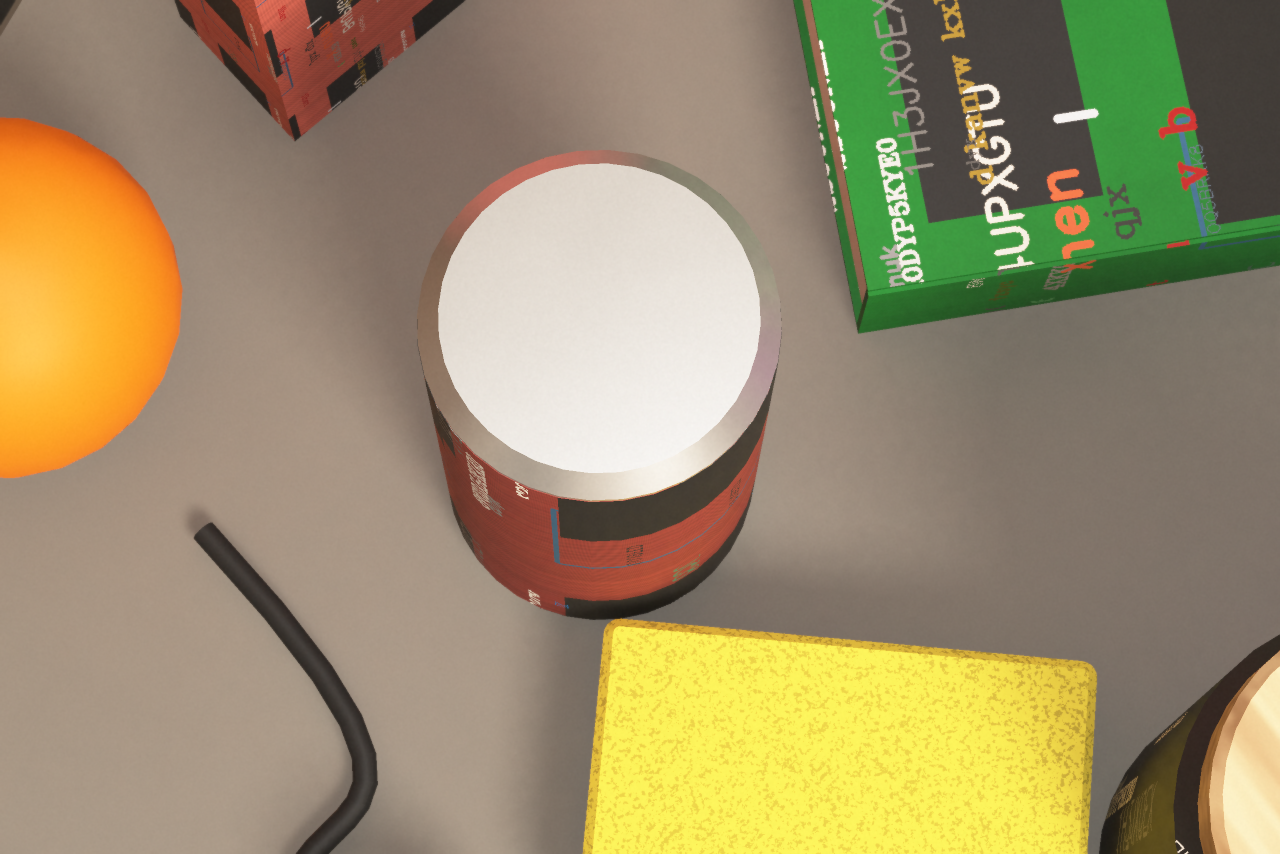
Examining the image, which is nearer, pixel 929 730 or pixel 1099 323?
pixel 929 730

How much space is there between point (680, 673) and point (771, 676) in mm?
19

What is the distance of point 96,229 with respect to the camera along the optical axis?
629 mm

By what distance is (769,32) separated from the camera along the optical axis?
70.7 cm

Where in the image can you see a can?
(599, 378)

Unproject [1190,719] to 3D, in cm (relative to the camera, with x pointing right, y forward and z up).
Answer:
(10.2, 58.3, -5.4)

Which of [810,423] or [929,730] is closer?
[929,730]

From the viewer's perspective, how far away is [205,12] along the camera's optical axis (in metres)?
0.67

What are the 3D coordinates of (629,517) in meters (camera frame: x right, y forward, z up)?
(-0.002, 0.574, -0.017)

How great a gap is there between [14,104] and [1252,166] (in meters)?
0.27

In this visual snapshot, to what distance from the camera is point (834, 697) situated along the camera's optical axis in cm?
64.4

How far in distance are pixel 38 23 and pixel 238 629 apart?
0.482 feet

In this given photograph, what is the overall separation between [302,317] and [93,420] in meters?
0.07

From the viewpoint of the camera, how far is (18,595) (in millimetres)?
674

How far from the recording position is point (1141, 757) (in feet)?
2.11

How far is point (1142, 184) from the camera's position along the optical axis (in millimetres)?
668

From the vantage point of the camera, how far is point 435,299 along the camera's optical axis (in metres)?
0.56
